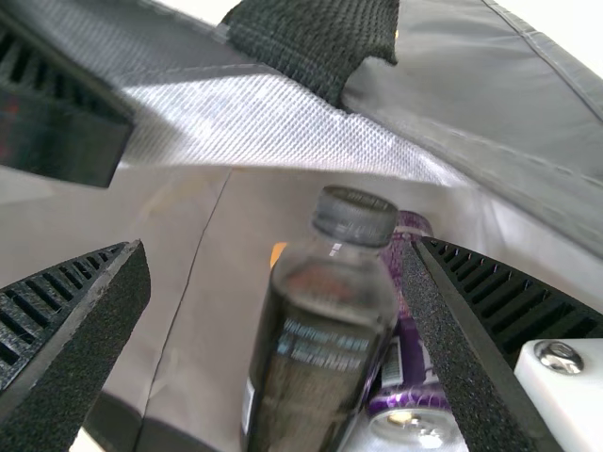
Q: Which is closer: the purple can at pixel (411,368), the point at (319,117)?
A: point at (319,117)
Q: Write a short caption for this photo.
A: A gripper reaches into a grey fabric bag holding drink containers.
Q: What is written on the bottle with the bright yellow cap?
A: The bottle's cap is dark grey or black, not bright yellow, and the pale writing on it is too blurry to read.
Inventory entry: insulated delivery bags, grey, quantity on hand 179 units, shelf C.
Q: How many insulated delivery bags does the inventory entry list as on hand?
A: The entry lists 179 units on hand.
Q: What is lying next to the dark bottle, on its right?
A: A purple can is lying next to the bottle on its right.
